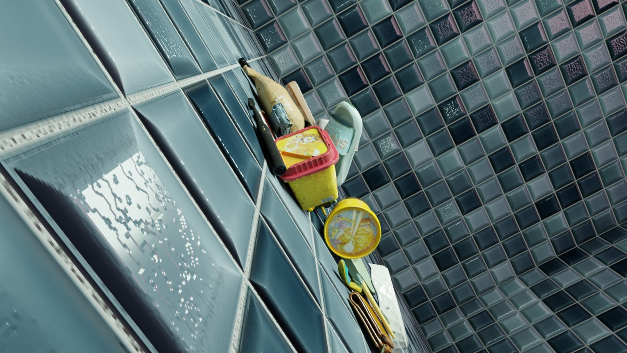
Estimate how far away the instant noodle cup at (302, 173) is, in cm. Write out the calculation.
Opposite edges: (310, 125), (309, 211)
True size across the view ≈ 16.3 cm
Apparent size = √((310 - 309)² + (211 - 125)²) = 86 px
Focal length ≈ 450 px
Distance = focal length × true size / apparent size = 450 × 16.3 / 86 = 85.3 cm
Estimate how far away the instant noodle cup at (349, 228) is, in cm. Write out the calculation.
Opposite edges: (352, 197), (352, 259)
True size across the view ≈ 13.4 cm
Apparent size = 259 - 197 = 62 px
Distance = focal length × true size / apparent size = 450 × 13.4 / 62 = 97.3 cm
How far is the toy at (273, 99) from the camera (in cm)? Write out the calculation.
Opposite edges: (245, 62), (282, 135)
True size across the view ≈ 20.4 cm
Apparent size = √((282 - 245)² + (135 - 62)²) = 82 px
Distance = focal length × true size / apparent size = 450 × 20.4 / 82 = 112.0 cm
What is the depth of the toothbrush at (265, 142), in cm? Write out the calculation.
Opposite edges: (250, 97), (281, 175)
True size across the view ≈ 15.4 cm
Apparent size = √((281 - 250)² + (175 - 97)²) = 84 px
Distance = focal length × true size / apparent size = 450 × 15.4 / 84 = 82.5 cm
